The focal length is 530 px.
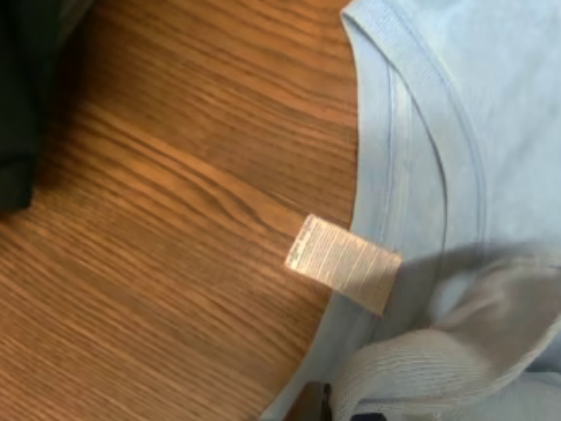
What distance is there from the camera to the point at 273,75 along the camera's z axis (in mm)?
251

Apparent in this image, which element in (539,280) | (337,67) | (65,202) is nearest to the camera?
(539,280)

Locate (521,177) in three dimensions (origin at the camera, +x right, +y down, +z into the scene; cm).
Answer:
(10.6, -1.4, 22.3)

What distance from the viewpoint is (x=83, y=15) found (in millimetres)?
269

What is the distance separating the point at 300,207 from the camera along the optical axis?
24.4cm

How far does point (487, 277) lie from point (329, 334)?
0.075m

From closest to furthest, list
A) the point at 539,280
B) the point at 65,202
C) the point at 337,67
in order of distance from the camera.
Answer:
the point at 539,280
the point at 337,67
the point at 65,202

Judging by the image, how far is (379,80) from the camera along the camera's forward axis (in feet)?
0.783

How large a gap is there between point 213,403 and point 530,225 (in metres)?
0.165

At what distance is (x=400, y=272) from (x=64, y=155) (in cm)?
17.0

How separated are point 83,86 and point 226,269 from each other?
11.3 cm

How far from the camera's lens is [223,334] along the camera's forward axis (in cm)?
24.7

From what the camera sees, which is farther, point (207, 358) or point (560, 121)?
point (207, 358)

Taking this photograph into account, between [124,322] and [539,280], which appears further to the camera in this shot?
[124,322]

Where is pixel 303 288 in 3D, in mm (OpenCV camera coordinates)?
(11, 36, 241)

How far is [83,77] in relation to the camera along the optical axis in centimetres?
26.8

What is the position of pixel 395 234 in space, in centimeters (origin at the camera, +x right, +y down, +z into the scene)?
(5.2, 1.1, 23.4)

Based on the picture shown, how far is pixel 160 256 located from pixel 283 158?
7.4 cm

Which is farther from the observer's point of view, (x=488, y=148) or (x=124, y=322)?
(x=124, y=322)

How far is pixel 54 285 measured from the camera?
10.40 inches

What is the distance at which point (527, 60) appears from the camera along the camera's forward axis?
8.81 inches

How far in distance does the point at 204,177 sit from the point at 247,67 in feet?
0.183

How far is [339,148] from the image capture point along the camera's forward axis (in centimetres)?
24.2
